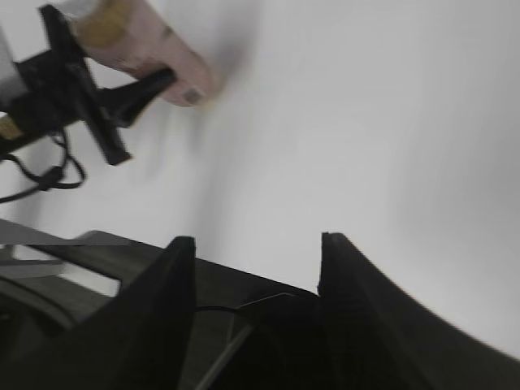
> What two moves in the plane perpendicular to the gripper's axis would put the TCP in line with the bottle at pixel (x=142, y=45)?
Shift 0.10 m to the left and 0.04 m up.
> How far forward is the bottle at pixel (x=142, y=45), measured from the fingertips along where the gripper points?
The bottle at pixel (x=142, y=45): 0.27 m.
